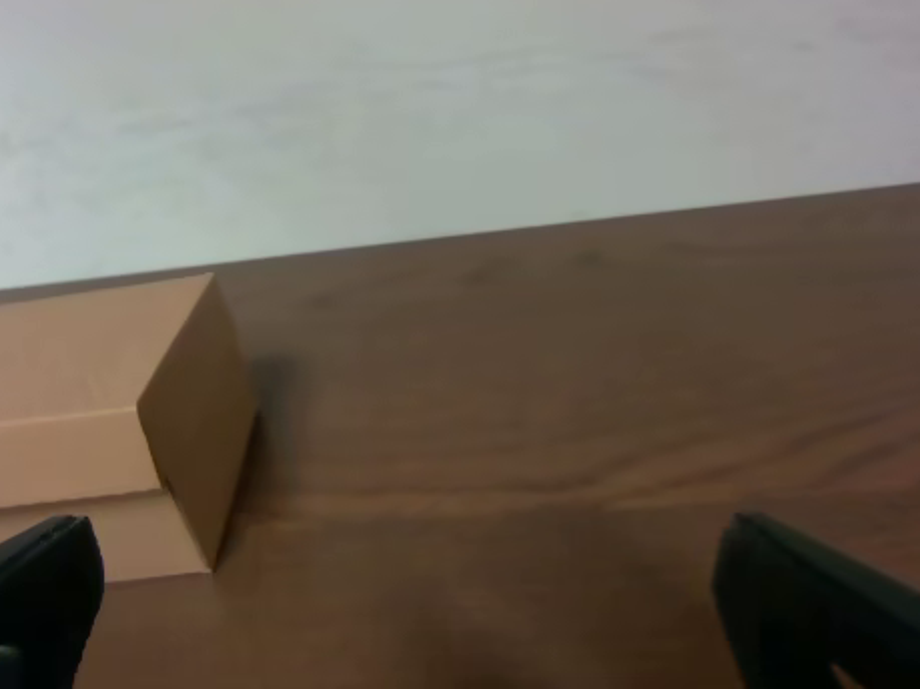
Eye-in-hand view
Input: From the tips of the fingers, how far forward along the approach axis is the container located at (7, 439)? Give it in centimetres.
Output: about 14.6 centimetres
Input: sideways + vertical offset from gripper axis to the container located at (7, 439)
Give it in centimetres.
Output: left 16.1 centimetres, down 7.9 centimetres
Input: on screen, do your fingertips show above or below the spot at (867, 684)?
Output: above
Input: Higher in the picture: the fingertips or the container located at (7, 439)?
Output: the container located at (7, 439)
